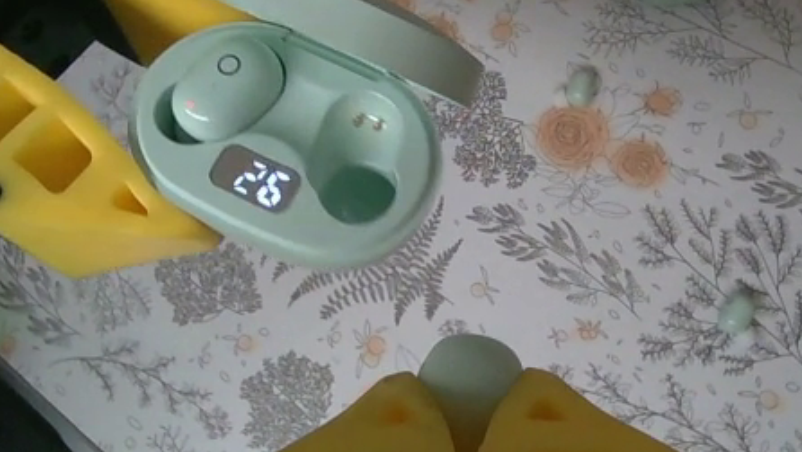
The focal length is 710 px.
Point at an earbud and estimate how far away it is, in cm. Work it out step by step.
Position in the image: (231, 87)
Endpoints: (186, 131), (268, 48)
Span in the image = √((268 − 186)² + (131 − 48)²) = 117 px
Real span ≈ 2.1 cm
Distance = focal length × real span / span in the image = 710 × 2.1 / 117 = 12.7 cm
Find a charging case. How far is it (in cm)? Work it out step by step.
Position in the image: (328, 182)
Endpoints: (159, 55), (439, 172)
Span in the image = √((439 − 159)² + (172 − 55)²) = 303 px
Real span ≈ 5.7 cm
Distance = focal length × real span / span in the image = 710 × 5.7 / 303 = 13.4 cm
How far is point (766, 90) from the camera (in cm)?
39.5
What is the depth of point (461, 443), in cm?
7.7
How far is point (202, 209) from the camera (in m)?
0.122
